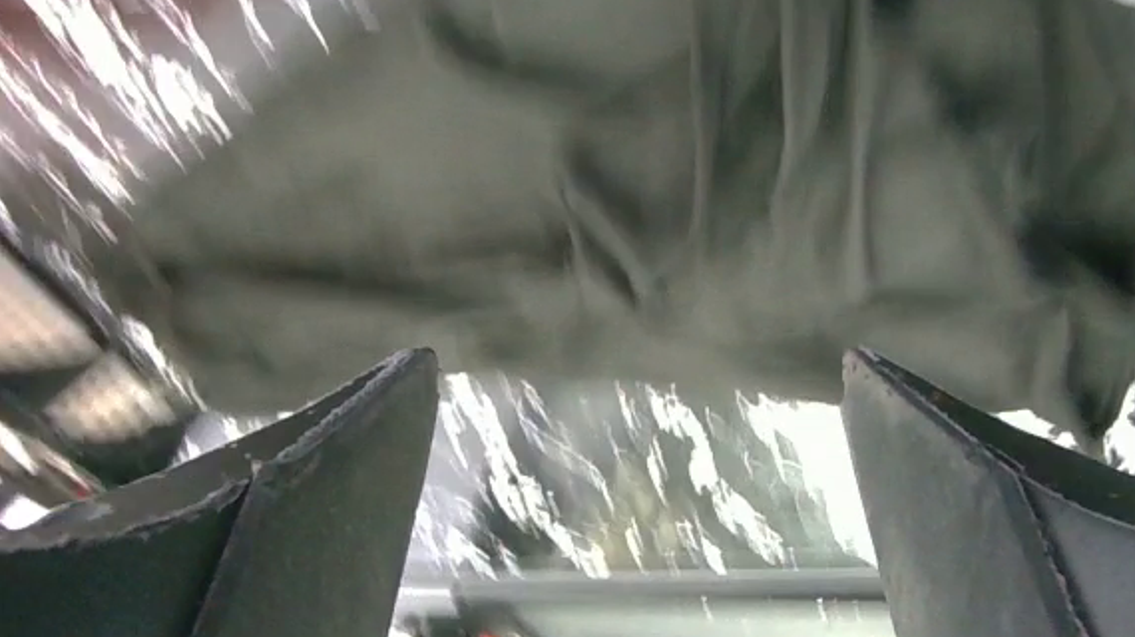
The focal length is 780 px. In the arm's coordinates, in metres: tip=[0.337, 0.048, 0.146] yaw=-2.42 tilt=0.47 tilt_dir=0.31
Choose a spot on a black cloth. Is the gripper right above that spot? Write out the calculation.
Black cloth: at (757, 92)
Going straight down, the gripper lands at: (820, 69)
Offset right in the picture ≈ -0.020 m
Offset up in the picture ≈ -0.013 m
Picture right, in the arm's axes = (cos(yaw), sin(yaw)) = (cos(-2.42), sin(-2.42)) = (-0.751, -0.661)
Picture up, in the arm's axes = (-sin(yaw), cos(yaw)) = (0.661, -0.751)
Move = offset right × picture right + offset up × picture up = -0.020 × (-0.751, -0.661) + (-0.013) × (0.661, -0.751) = (0.006, 0.023) m
Target = tip + move = (0.337, 0.048) + (0.006, 0.023) = (0.343, 0.071) m
Length of the move = √(0.006² + 0.023²) = 0.024 m
Lined up (within 0.02 m)? 0.024 ≥ 0.02, so no
